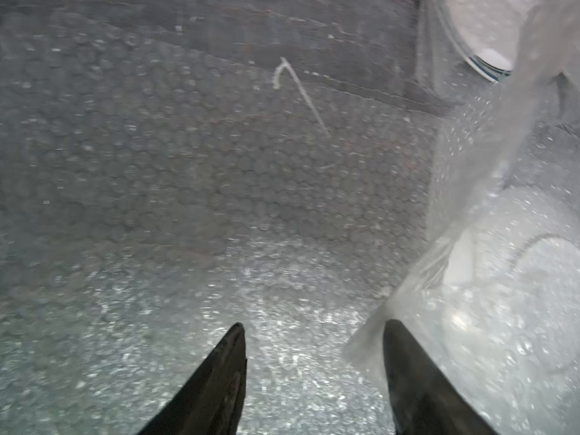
The arm's lateral step to align the jaws with the bubble wrap sheet at column 174, row 210 is 9.6 cm to the left.
To be level with the bubble wrap sheet at column 174, row 210, the gripper must still advance 9.0 cm.
In the eye-in-hand camera, the up/down gap between the gripper's aim and the bubble wrap sheet at column 174, row 210 is 0.5 cm up.
